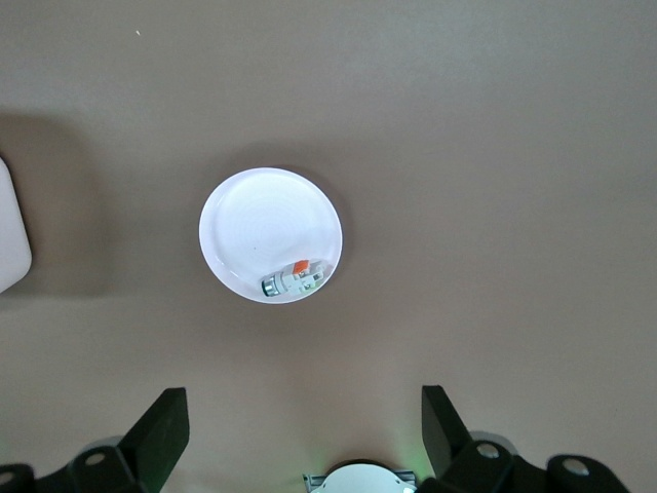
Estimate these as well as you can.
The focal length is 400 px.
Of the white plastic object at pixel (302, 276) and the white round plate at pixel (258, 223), the white round plate is less tall.
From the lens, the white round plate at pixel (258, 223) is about 0.514 metres away.
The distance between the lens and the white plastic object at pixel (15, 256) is 0.509 metres.
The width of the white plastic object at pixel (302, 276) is 0.039 metres.
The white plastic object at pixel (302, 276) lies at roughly 0.509 metres from the camera.
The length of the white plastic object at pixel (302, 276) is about 0.086 metres.
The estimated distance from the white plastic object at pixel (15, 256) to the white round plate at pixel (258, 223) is 0.316 metres.
